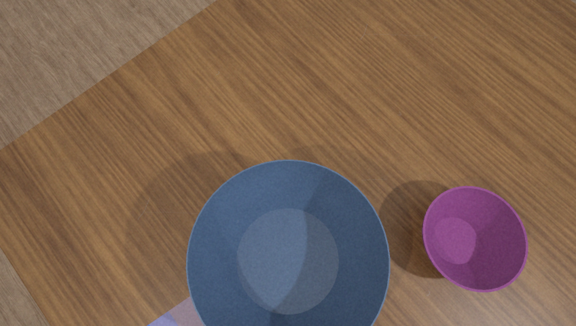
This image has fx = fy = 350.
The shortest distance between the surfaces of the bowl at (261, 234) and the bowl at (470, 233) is 54 millimeters.
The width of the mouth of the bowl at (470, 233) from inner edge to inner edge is 99 millimeters.
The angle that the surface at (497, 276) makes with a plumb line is 26°.
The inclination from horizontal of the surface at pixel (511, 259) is 65°.
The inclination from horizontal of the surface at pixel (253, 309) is 53°.
